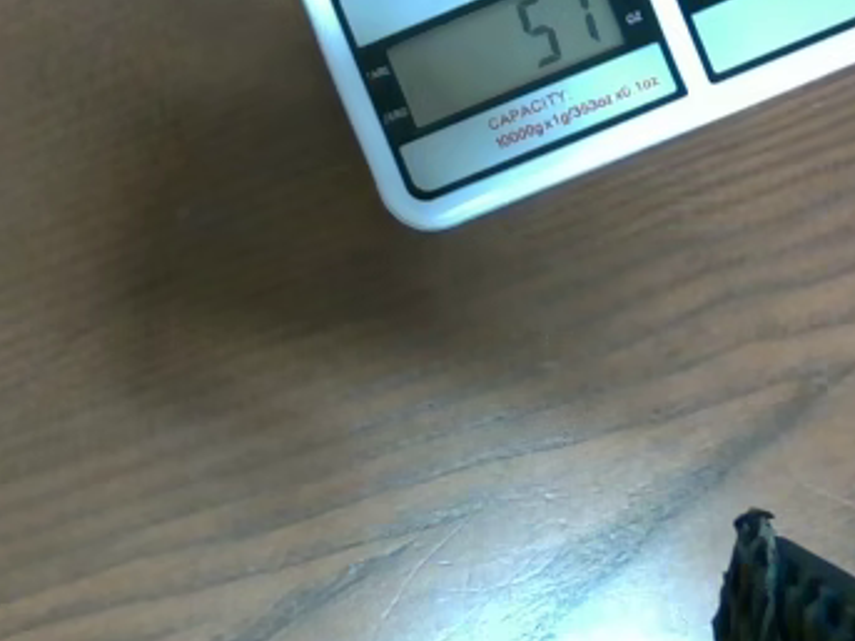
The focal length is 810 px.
how far till the fingertips are even with the display at (544, 28)
12.1 centimetres.
How far does the display at (544, 28) sit to either side of the jaws?
4.5 centimetres right.
